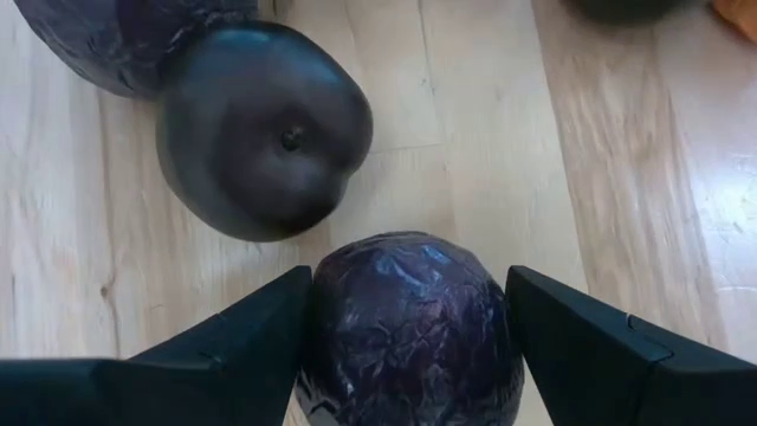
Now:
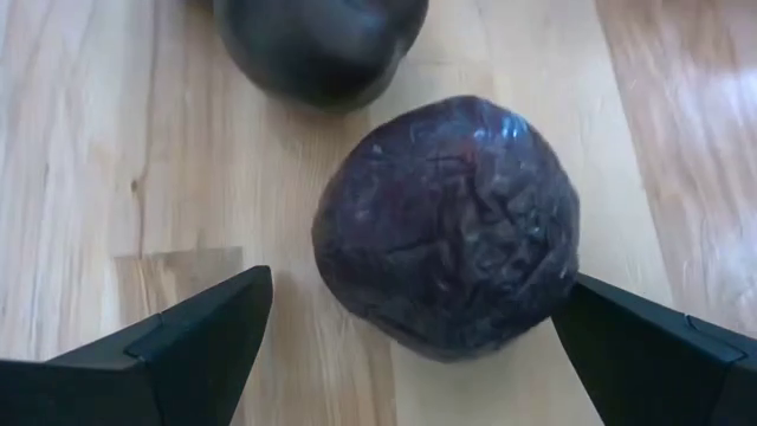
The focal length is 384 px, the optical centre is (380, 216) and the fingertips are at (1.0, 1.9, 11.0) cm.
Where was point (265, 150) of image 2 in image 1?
[228, 249]
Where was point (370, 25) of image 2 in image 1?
[312, 174]
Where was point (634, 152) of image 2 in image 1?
[576, 231]
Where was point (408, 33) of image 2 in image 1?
[353, 165]
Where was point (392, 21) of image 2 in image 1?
[334, 164]
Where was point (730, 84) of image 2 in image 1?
[668, 159]
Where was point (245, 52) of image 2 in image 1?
[192, 202]
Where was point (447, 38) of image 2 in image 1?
[400, 123]
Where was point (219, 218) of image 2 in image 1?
[190, 317]
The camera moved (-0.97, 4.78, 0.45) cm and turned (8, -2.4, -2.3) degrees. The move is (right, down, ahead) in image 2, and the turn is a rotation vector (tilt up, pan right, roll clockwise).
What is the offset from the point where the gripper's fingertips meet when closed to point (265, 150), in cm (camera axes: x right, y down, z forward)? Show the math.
Match in image 1: (228, 249)
Lens distortion: small
With the camera's turn undone = (228, 249) rotated by (-8, 2.4, 2.3) degrees = (241, 297)
Disparity in y = 297 - 150 = 147 px
Pixels from centre = 297 - 216 = 81 px
Depth = (focal length * move down - pixels from centre * move ahead) / disparity = (384 * 4.78 - 81 * 0.45) / 147 = (1835.52 - 36.45) / 147 = 1799.07 / 147 = 12.2 cm
Right of the camera = (x - centre x) * depth / focal length = (265 - 380) * 12.2 / 384 = -3.7 cm
Down from the camera = (y - centre y) * depth / focal length = (150 - 216) * 12.2 / 384 = -2.1 cm
From the fingertips = (right, down, depth) - fingertips = (-3.7, -2.1, 12.2) - (1.0, 1.9, 11.0) = (-4.7, -4.0, 1.2) cm
Would closing now pinch that exact spot? no
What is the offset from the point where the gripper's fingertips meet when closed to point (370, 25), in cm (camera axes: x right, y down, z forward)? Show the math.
Match in image 1: (312, 174)
Lens distortion: small
With the camera's turn undone = (312, 174) rotated by (-8, 2.4, 2.3) degrees = (329, 226)
Disparity in y = 226 - 25 = 201 px
Pixels from centre = 226 - 216 = 10 px
Depth = (focal length * move down - pixels from centre * move ahead) / disparity = (384 * 4.78 - 10 * 0.45) / 201 = (1835.52 - 4.5) / 201 = 1831.02 / 201 = 9.1 cm
Right of the camera = (x - centre x) * depth / focal length = (370 - 380) * 9.1 / 384 = -0.2 cm
Down from the camera = (y - centre y) * depth / focal length = (25 - 216) * 9.1 / 384 = -4.5 cm
From the fingertips = (right, down, depth) - fingertips = (-0.2, -4.5, 9.1) - (1.0, 1.9, 11.0) = (-1.2, -6.4, -1.9) cm
Would closing now pinch that exact spot? no
